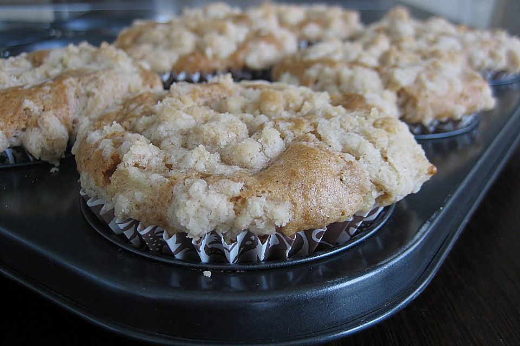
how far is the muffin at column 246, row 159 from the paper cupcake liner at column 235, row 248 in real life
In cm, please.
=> 2.0 cm
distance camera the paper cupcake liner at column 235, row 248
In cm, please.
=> 15.1 cm
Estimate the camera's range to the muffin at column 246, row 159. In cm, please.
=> 15.5 cm
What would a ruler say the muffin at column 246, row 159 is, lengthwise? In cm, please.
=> 8.2 cm
